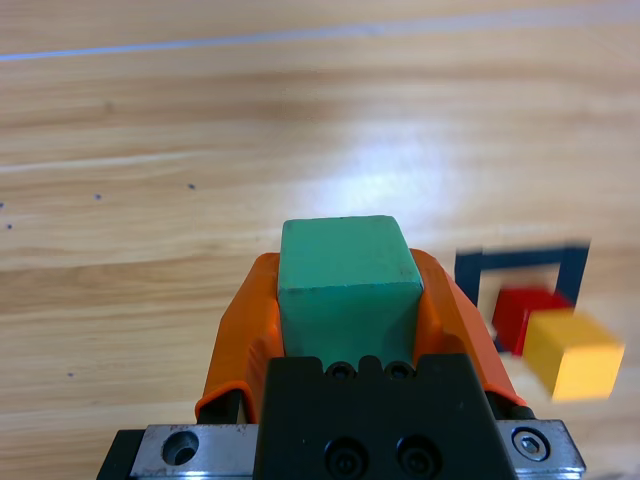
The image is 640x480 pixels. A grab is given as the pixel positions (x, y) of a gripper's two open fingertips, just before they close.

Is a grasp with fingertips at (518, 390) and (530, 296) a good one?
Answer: Yes

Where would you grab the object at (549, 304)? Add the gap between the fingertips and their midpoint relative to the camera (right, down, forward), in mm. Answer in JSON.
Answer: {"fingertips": [[515, 379], [601, 299]], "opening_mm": 80, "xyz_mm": [164, 68, 270]}

